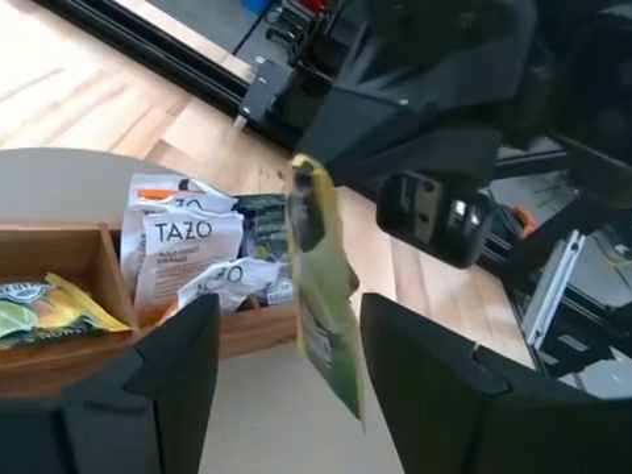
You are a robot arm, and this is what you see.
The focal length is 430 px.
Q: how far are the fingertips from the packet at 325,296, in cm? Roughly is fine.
approximately 1 centimetre

